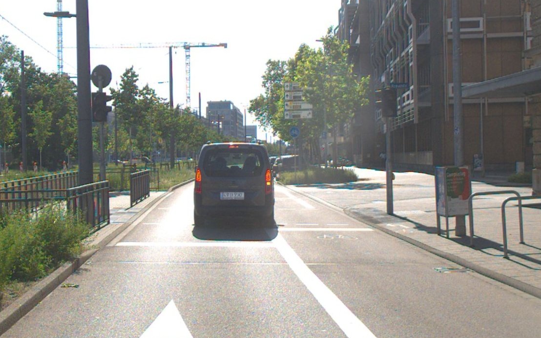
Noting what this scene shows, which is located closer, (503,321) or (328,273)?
(503,321)

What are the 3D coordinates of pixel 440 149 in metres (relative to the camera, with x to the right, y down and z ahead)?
(11.28, -1.24, 53.50)

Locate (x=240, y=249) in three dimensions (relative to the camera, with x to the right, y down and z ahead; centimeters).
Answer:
(-51, 129, 1331)

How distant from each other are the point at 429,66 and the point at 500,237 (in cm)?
4219

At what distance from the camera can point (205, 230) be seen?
54.1 feet

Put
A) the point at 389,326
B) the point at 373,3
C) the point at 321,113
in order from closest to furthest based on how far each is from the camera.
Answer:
1. the point at 389,326
2. the point at 321,113
3. the point at 373,3

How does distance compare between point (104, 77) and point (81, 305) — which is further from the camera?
point (104, 77)

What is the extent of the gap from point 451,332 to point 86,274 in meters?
5.14

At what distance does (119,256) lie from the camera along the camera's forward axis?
476 inches

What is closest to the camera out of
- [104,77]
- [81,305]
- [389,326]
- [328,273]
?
[389,326]

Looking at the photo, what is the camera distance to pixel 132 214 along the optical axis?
20.6 meters

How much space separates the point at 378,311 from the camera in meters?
8.11

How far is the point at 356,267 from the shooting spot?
37.3ft

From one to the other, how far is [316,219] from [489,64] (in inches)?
1459

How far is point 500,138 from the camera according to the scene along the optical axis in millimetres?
53181

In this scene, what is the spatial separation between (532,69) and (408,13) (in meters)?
33.6

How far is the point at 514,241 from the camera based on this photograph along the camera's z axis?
45.1ft

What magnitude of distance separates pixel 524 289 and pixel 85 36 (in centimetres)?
1134

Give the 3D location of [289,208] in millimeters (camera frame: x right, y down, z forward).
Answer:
(564, 1116, 23334)

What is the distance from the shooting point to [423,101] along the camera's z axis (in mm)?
54063

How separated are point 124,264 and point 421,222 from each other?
8.54 metres

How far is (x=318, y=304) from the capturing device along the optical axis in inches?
334

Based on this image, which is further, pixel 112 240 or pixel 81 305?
pixel 112 240
